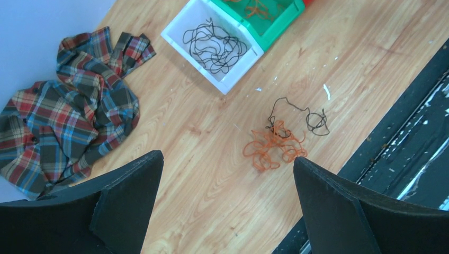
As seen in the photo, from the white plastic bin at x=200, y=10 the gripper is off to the right.
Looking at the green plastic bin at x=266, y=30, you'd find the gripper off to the left in this shot.
